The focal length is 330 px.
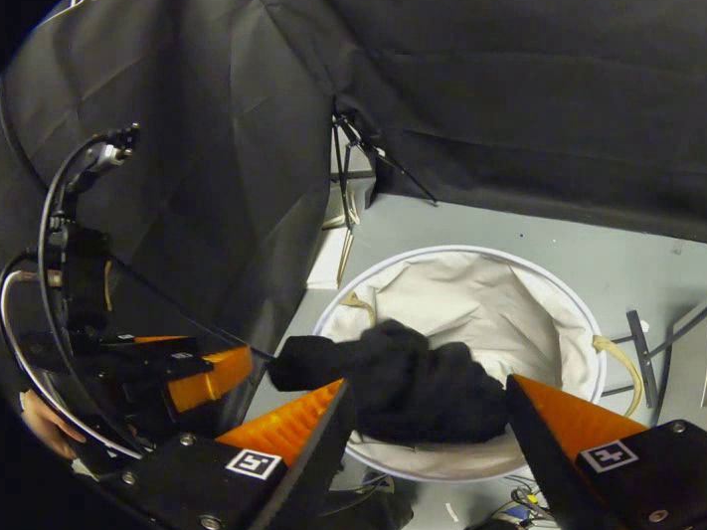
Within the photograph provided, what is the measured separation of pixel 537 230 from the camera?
86.1 cm

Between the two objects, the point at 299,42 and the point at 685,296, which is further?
the point at 299,42

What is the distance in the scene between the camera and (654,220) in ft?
2.10

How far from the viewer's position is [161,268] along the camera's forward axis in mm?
837

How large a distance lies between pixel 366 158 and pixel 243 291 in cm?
66.8

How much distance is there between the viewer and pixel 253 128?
87.4cm

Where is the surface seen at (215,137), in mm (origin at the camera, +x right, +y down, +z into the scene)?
(-438, -412, 826)

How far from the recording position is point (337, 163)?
106.4 cm

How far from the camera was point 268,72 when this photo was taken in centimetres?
78.6

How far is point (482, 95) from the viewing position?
0.67 metres

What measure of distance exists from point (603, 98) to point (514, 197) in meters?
0.47

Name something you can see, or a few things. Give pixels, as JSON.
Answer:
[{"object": "garment", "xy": [404, 387]}, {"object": "hamper", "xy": [478, 296]}]

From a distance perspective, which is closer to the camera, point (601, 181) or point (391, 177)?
point (601, 181)

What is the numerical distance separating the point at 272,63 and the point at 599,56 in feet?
2.97

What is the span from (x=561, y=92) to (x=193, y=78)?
101.5 centimetres

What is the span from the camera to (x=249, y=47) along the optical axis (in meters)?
0.71

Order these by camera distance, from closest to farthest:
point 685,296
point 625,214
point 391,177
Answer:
point 685,296, point 625,214, point 391,177

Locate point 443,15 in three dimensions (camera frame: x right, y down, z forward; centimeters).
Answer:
(17.6, -68.1, 51.7)
